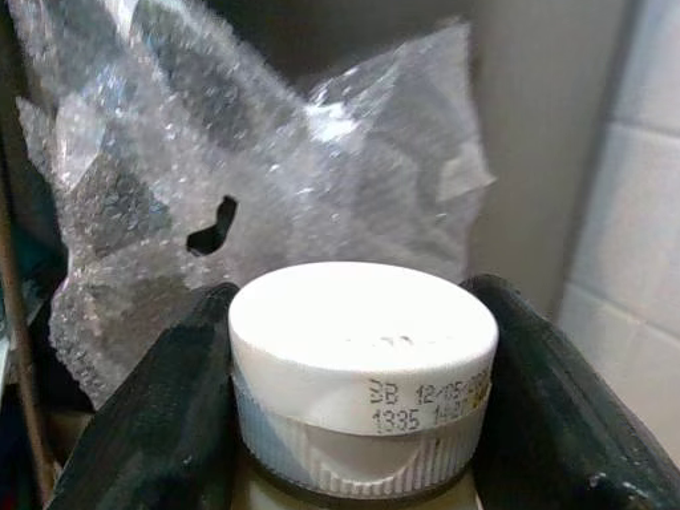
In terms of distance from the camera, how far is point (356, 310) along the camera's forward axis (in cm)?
7.4

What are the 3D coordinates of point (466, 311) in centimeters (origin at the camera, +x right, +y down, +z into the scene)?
(1.8, 0.8, 7.6)

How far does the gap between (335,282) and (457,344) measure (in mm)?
25

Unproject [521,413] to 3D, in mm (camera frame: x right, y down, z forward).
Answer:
(22, 19, 66)

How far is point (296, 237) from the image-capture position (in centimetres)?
35.6

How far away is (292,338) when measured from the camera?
6.5cm

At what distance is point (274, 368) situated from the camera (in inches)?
2.43

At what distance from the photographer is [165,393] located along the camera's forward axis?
61 millimetres

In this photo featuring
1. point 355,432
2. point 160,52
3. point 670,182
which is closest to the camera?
point 355,432

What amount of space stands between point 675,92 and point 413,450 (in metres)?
0.688

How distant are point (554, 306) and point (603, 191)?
0.157 meters

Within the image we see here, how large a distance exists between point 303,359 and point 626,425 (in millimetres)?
37

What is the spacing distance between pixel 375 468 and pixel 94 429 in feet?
0.107

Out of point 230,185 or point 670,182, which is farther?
point 670,182

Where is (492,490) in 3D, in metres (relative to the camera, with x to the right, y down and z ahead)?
(0.020, 0.032, 0.072)

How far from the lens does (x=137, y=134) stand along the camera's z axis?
320mm

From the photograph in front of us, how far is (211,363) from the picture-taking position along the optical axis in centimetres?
6.7

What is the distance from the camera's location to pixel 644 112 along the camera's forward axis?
0.644m

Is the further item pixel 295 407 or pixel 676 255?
pixel 676 255

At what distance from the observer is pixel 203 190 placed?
1.071 feet

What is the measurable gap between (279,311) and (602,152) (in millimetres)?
712

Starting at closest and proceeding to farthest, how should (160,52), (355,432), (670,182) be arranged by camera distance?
1. (355,432)
2. (160,52)
3. (670,182)

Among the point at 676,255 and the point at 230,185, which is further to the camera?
the point at 676,255
